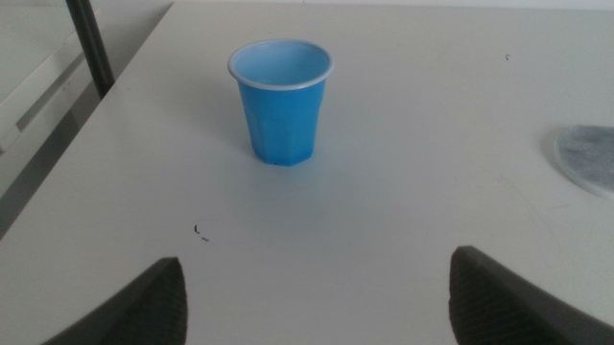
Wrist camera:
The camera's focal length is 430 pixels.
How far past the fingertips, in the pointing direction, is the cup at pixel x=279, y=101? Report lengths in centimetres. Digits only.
19.2
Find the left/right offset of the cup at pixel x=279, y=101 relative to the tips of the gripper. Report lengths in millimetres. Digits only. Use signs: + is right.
-22
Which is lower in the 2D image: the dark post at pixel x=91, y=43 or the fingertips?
the fingertips
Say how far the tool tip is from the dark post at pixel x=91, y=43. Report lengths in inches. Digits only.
15.1
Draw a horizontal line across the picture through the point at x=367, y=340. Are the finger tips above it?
yes
